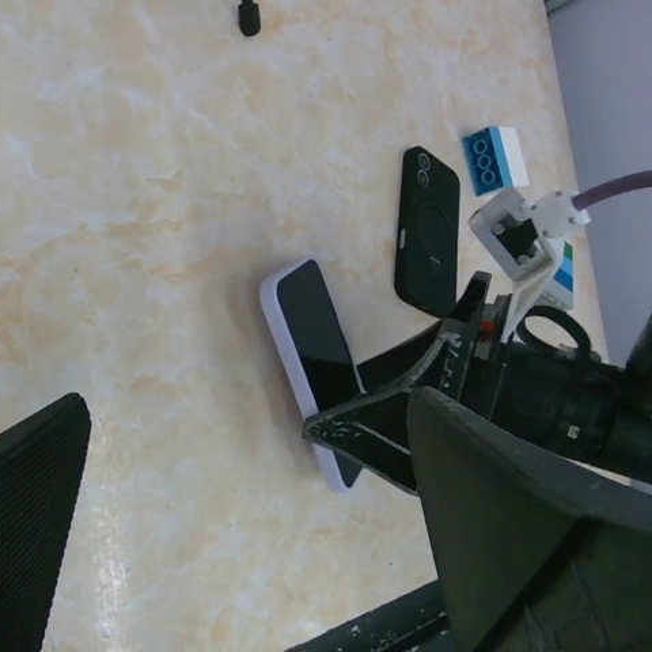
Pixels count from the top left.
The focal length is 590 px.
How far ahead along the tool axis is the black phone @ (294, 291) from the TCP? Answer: 0.176m
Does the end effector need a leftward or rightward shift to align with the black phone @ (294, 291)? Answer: Right
